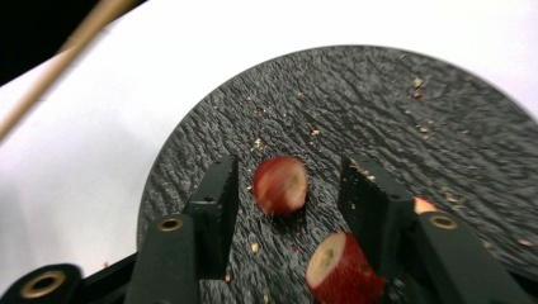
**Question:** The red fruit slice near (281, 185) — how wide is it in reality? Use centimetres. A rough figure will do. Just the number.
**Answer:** 3

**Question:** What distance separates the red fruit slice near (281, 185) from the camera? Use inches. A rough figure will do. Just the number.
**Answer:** 5

